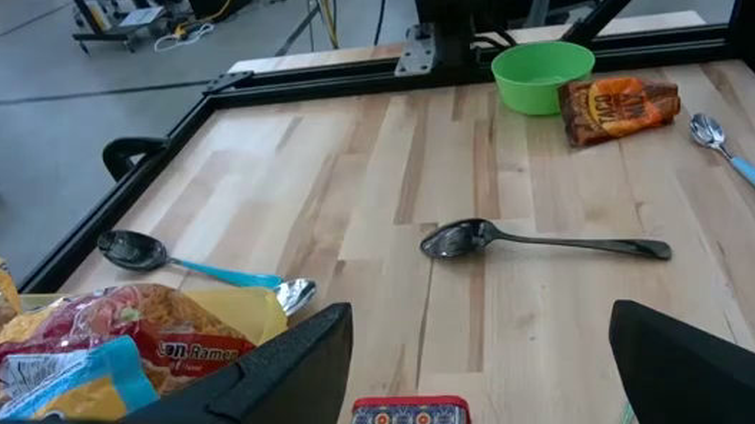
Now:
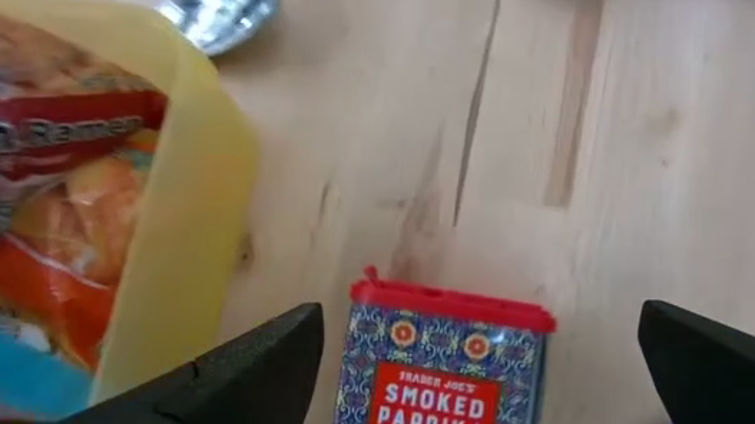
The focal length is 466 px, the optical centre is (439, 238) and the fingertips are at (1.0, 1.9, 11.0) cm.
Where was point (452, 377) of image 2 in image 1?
out of view
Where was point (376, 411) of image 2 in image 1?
out of view
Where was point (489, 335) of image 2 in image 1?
[429, 412]
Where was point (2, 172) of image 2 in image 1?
[172, 370]
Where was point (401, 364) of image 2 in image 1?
out of view
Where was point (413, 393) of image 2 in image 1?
out of view
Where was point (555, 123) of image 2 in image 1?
[468, 329]
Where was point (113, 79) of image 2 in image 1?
[229, 331]
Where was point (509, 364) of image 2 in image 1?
out of view
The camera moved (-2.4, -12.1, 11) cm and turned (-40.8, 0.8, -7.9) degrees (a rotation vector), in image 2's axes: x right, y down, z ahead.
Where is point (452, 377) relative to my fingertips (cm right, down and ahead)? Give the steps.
In image 1: out of view, so can't triangulate
Depth ~ 13.8 cm
Right of the camera = (x - centre x) * depth / focal length = (452 - 439) * 13.8 / 466 = 0.4 cm
Down from the camera = (y - centre y) * depth / focal length = (377 - 238) * 13.8 / 466 = 4.1 cm
Offset = (right, down, depth) - fingertips = (0.4, 4.1, 13.8) - (1.0, 1.9, 11.0) = (-0.6, 2.2, 2.8) cm
Is that point where the fingertips would close? no
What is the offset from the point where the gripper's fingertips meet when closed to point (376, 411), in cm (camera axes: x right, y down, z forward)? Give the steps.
In image 1: out of view, so can't triangulate
Depth ~ 13.8 cm
Right of the camera = (x - centre x) * depth / focal length = (376 - 439) * 13.8 / 466 = -1.9 cm
Down from the camera = (y - centre y) * depth / focal length = (411 - 238) * 13.8 / 466 = 5.1 cm
Offset = (right, down, depth) - fingertips = (-1.9, 5.1, 13.8) - (1.0, 1.9, 11.0) = (-2.9, 3.2, 2.8) cm
Is that point where the fingertips would close? no
